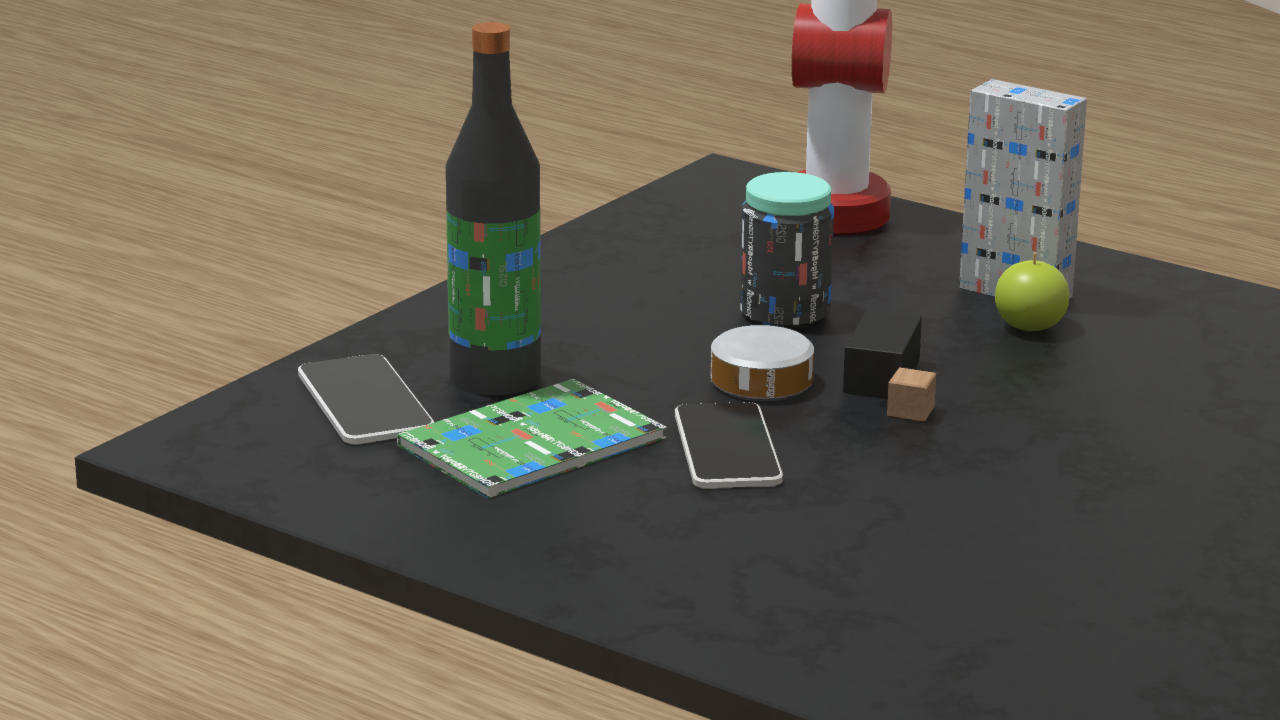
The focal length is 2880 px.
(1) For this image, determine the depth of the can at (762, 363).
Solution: The can at (762, 363) appears at a camera distance of 2.34 m.
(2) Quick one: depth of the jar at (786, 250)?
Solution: The jar at (786, 250) appears at a camera distance of 2.46 m.
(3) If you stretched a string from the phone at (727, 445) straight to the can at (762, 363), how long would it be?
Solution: A straight line from the phone at (727, 445) to the can at (762, 363) would be 0.11 m long.
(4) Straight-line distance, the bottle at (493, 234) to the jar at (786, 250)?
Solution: The direct distance between the bottle at (493, 234) and the jar at (786, 250) works out to 0.29 m.
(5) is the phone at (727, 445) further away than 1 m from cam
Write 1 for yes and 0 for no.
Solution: 1
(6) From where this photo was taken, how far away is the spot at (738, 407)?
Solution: The distance from the camera to the spot at (738, 407) is 2.32 m.
